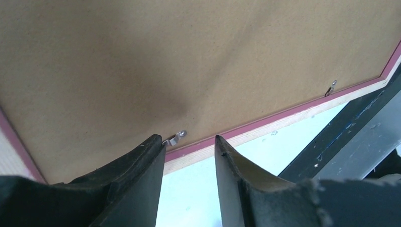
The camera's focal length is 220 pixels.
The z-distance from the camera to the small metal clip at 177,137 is 17.7 centimetres.
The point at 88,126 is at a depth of 13.4 centimetres.
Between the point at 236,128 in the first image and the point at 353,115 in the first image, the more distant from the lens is the point at 353,115 in the first image.
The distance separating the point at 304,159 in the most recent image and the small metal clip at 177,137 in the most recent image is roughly 28.3 centimetres.
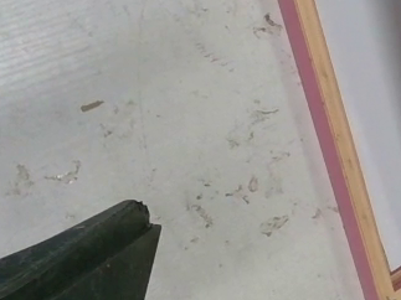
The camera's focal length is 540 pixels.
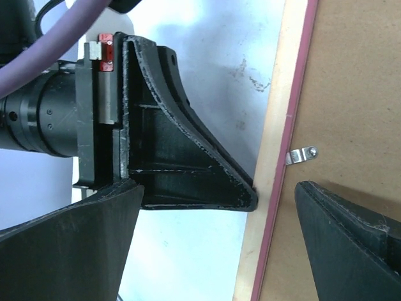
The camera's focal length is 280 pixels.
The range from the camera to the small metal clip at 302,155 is 15.8 centimetres.
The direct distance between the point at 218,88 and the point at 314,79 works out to 8.2 centimetres.
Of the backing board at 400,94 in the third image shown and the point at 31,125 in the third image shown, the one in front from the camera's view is the backing board at 400,94 in the third image shown.
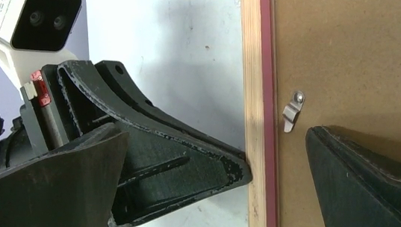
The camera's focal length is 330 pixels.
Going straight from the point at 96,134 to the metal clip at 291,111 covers 9.5 centimetres.
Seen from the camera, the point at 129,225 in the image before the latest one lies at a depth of 13.7 centimetres.
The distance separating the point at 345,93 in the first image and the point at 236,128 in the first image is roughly 17.0 centimetres.
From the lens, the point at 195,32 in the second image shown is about 34.0 centimetres away.
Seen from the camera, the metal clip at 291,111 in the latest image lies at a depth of 16.6 centimetres.
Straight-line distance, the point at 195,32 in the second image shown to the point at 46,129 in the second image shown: 10.3 centimetres.
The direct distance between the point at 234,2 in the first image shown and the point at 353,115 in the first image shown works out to 34.7 centimetres.
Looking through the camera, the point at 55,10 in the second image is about 31.4 centimetres away.
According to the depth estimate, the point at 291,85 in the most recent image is 16.5 centimetres from the camera.
